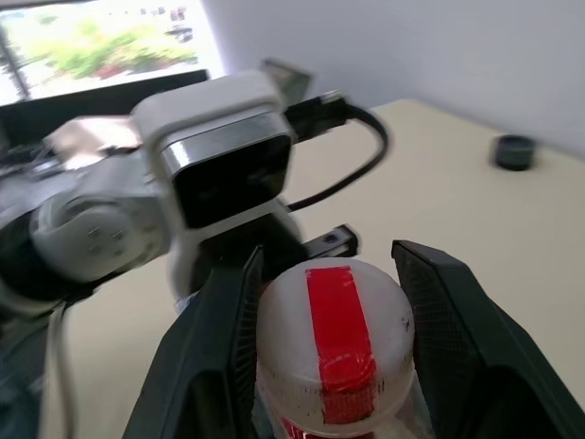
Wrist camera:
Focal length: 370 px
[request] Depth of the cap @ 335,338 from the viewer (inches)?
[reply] around 3.2 in
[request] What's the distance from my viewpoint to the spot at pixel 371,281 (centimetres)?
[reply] around 9.0 cm
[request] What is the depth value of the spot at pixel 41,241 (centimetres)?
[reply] around 19.6 cm
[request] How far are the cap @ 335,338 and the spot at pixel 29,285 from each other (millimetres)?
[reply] around 205 mm
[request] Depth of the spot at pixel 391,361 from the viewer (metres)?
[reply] around 0.079 m
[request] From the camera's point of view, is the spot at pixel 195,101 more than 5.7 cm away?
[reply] yes
